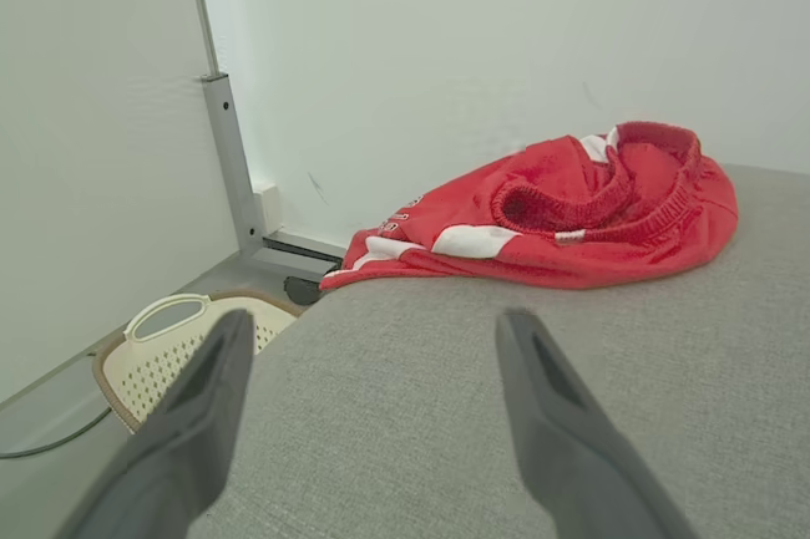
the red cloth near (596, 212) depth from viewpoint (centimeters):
39.0
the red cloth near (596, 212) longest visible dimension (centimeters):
28.2
